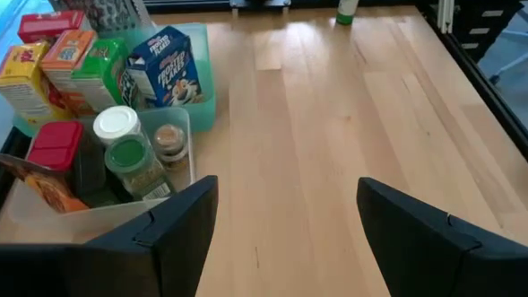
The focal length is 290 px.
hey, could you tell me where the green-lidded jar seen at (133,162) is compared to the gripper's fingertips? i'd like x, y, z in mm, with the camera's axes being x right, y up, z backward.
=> (-132, -4, -168)
